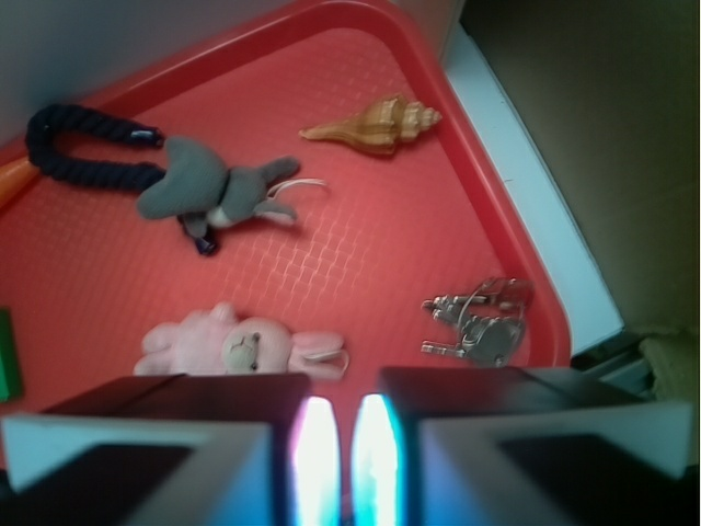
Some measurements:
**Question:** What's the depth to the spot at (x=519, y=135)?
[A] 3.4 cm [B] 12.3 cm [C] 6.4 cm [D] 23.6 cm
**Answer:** D

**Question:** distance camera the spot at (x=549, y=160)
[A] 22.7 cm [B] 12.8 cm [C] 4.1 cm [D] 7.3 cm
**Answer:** A

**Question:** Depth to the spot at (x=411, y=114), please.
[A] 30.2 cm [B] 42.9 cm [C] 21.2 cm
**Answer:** C

